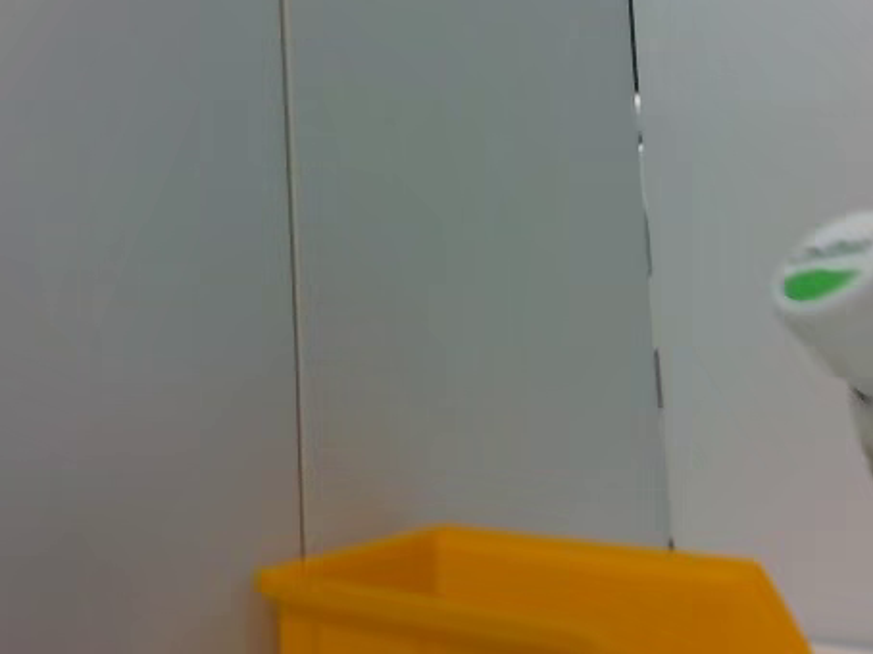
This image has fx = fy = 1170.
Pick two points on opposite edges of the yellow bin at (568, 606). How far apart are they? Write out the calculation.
Actual size ≈ 23.4 cm
Edge pixels: (262, 590), (773, 590)
Size in the image = 773 - 262 = 511 px
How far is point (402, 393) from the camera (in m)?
0.682
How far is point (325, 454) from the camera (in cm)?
62.4
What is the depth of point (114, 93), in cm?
53.5
